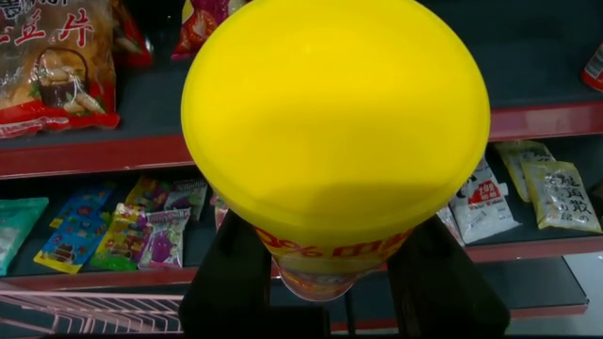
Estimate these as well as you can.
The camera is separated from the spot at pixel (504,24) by 47.6 cm.
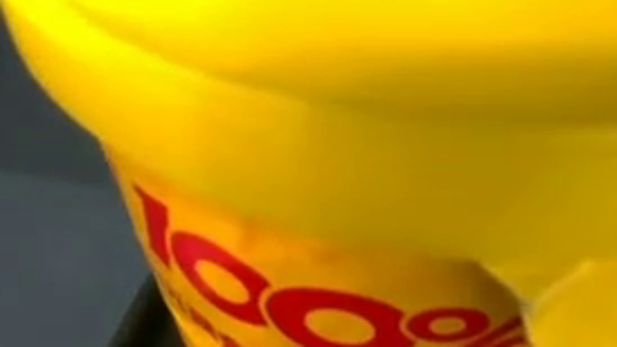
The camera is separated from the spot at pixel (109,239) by 27.9 cm.
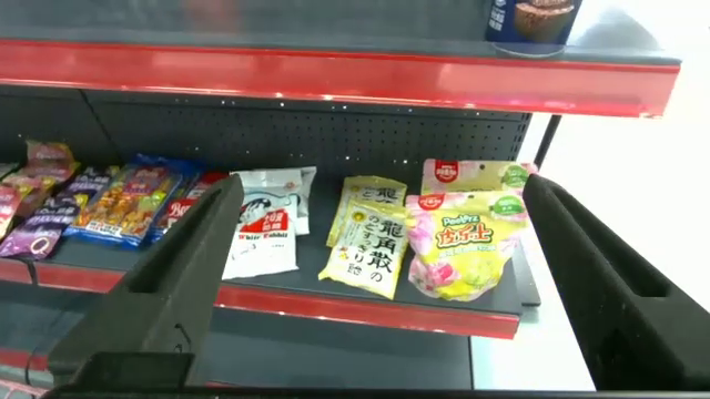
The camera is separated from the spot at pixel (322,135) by 73.8 cm.
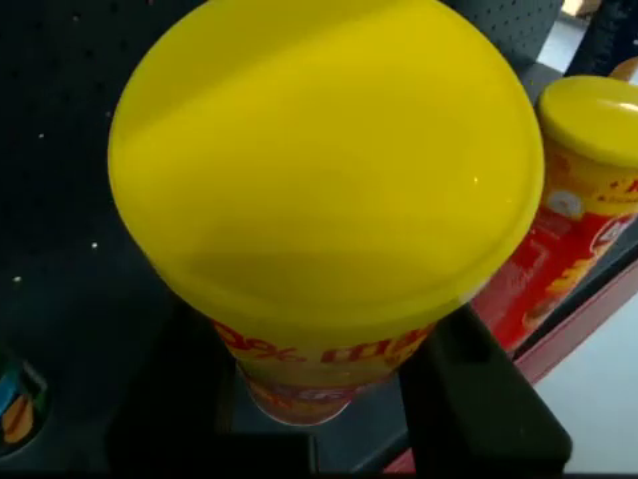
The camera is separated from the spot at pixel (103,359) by 32.5 cm.
